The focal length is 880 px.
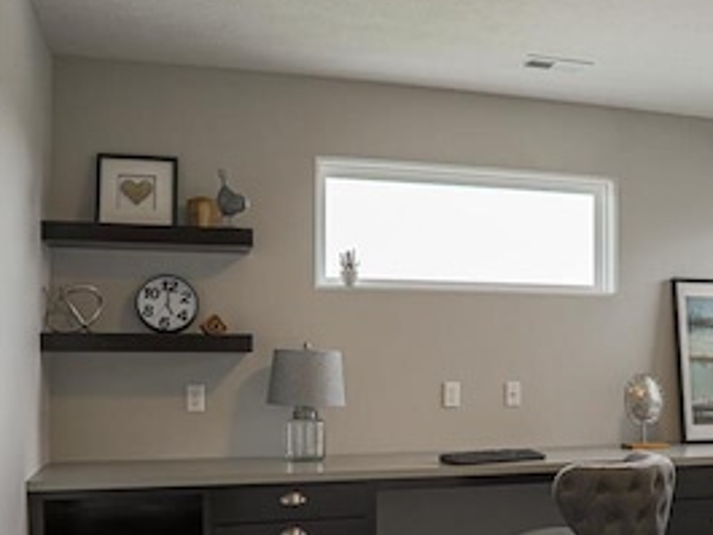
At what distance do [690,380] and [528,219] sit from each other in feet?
4.04

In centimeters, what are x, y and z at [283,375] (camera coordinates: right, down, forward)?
(-30, 47, 385)

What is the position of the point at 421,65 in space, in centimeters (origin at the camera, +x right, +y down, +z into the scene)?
(31, -90, 414)

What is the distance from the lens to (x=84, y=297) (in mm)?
4005

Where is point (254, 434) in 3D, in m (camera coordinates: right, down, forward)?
(-0.47, 0.78, 4.12)

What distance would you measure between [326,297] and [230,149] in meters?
0.80

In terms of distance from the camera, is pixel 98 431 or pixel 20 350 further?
pixel 98 431

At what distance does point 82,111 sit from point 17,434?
1587 mm

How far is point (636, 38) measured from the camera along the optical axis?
3700mm

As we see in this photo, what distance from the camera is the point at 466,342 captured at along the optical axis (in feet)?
14.3

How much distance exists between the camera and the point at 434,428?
4268 millimetres

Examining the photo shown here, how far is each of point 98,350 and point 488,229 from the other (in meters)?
1.98

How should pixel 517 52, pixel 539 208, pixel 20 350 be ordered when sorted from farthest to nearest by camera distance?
pixel 539 208 > pixel 517 52 > pixel 20 350

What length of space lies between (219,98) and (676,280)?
251 centimetres

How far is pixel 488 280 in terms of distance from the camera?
449cm

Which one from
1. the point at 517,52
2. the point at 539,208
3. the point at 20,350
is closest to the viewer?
the point at 20,350

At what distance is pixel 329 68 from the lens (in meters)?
4.23

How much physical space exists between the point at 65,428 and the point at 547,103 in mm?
2813

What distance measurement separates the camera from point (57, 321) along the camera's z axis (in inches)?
156

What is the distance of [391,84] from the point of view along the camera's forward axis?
14.6 feet

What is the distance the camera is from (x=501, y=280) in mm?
4505

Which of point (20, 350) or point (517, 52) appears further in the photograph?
point (517, 52)
